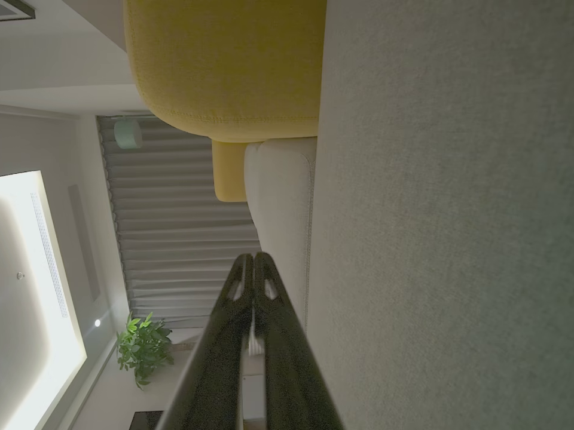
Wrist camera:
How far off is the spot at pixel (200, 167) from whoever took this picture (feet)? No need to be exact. 12ft.
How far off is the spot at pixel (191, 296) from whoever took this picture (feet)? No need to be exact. 14ft.
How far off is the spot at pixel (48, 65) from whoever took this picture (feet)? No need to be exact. 5ft.
